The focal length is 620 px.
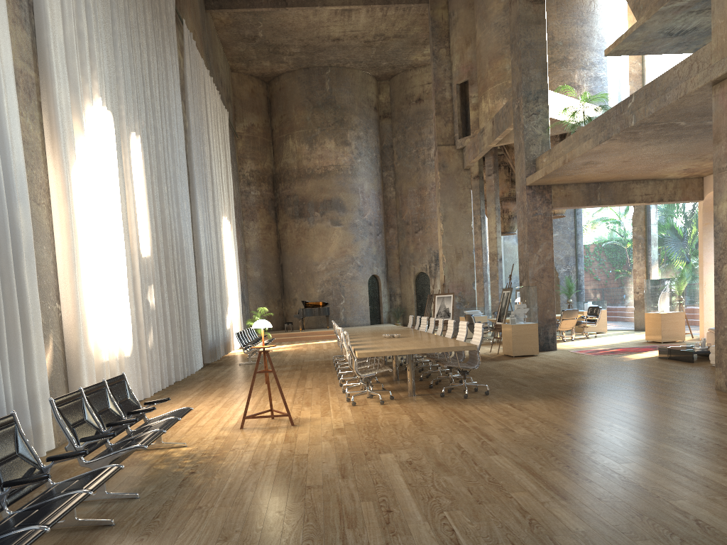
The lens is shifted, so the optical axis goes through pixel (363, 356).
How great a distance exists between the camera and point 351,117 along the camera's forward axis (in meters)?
27.3

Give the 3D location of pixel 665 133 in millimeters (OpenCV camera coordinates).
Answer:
(4919, -3634, 10160)

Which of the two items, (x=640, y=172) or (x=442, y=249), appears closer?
(x=640, y=172)

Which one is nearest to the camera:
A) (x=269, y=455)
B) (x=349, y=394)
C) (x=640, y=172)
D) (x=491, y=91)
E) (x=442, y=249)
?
(x=269, y=455)

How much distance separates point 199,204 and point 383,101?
16001 mm

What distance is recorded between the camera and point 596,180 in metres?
14.2

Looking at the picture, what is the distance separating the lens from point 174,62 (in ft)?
46.0

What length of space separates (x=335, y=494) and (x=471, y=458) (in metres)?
1.40

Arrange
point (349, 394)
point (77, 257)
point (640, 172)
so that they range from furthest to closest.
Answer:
point (640, 172)
point (349, 394)
point (77, 257)

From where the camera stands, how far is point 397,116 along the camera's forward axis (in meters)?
28.6

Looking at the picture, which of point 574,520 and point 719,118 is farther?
point 719,118

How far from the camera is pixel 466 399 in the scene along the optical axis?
8568mm

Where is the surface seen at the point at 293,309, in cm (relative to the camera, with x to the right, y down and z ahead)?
(-319, -215, 2848)

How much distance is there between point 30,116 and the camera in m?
6.92

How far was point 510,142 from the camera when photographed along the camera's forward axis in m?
17.8

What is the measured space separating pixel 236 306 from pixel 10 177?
15.9 metres

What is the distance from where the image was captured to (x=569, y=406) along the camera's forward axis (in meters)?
7.60

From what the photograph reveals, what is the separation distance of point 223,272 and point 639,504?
16763 mm

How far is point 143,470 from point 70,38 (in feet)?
18.5

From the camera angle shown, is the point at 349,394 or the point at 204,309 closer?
the point at 349,394

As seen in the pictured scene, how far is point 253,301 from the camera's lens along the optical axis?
90.9 feet

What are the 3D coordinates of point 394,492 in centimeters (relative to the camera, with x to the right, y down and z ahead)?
(23, 101, 464)

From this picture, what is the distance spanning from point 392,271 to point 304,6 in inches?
483
